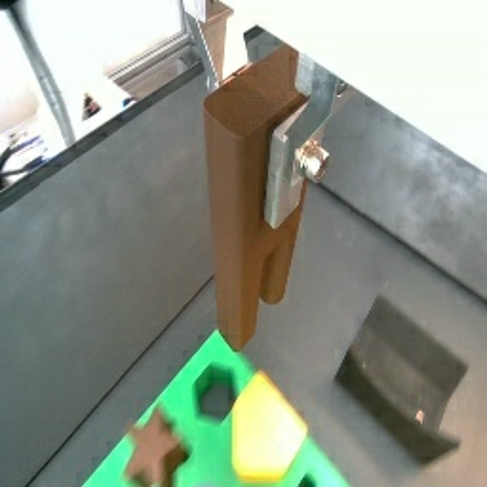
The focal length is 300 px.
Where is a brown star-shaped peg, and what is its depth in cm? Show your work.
Pixel: (156, 455)
Edges: (136, 446), (185, 451)
Size in the image = sqrt((185 - 136)**2 + (451 - 446)**2) = 49 px
Real size ~ 4.7 cm
Depth = focal length * real size / size in the image = 300 * 4.7 / 49 = 28.8 cm
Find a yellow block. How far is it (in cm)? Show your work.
Pixel: (267, 434)
Edges: (233, 428), (307, 428)
Size in the image = 307 - 233 = 74 px
Real size ~ 6.8 cm
Depth = focal length * real size / size in the image = 300 * 6.8 / 74 = 27.6 cm
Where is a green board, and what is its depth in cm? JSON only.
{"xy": [206, 440], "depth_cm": 31.7}
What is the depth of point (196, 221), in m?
0.456
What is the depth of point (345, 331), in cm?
42.8
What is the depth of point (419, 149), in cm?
48.4
